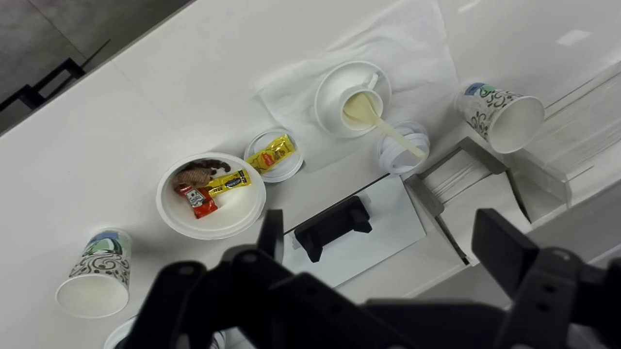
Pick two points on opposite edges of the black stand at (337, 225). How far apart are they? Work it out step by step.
Real span: about 13.1 cm
Edge pixels: (302, 246), (366, 209)
Span in pixels = sqrt((366 - 302)^2 + (246 - 209)^2) = 74 px
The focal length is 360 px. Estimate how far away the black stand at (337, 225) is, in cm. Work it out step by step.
Distance = focal length * real span / span in pixels = 360 * 13.1 / 74 = 63.7 cm
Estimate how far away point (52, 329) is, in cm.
65.0
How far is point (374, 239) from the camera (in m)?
0.710
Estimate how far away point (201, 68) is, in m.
0.464
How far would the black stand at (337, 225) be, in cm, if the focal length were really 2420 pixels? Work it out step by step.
Distance = focal length * real span / span in pixels = 2420 * 13.1 / 74 = 428.4 cm
